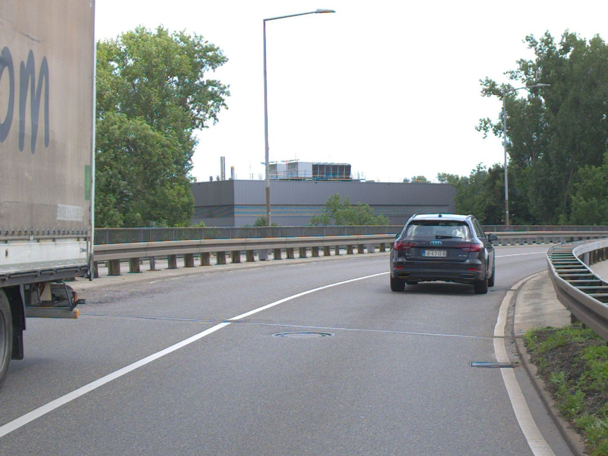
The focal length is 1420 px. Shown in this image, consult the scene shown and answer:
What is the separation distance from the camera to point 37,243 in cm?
1160

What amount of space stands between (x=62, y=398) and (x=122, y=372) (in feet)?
6.39

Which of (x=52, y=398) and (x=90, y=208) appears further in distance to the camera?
(x=90, y=208)

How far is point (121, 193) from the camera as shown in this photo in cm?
1482

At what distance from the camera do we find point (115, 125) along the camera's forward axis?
14.6 meters

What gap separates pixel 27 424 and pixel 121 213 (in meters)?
4.58

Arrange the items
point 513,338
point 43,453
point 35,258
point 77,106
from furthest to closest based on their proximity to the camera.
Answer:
1. point 513,338
2. point 77,106
3. point 35,258
4. point 43,453

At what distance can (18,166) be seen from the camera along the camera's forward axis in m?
11.2

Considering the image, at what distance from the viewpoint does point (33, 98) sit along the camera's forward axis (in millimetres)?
11651

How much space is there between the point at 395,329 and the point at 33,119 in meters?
7.76

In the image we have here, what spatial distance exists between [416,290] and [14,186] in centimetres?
1549

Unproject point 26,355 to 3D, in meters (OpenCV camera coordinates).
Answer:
(-2.29, 1.05, 11.79)

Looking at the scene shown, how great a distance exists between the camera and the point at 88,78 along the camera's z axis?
1345 cm

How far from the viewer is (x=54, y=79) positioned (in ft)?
40.4

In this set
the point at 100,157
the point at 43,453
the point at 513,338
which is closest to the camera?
the point at 43,453

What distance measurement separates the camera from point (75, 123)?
1295 cm

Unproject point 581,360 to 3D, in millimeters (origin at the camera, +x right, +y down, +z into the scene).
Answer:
(2496, 1185, 12747)

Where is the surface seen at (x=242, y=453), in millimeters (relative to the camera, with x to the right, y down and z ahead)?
(-397, 1442, 9168)

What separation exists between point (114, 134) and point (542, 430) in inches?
244

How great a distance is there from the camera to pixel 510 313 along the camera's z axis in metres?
20.4

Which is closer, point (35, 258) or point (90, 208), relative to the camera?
point (35, 258)

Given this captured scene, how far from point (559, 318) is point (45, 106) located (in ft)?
28.7

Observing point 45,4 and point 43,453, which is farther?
point 45,4
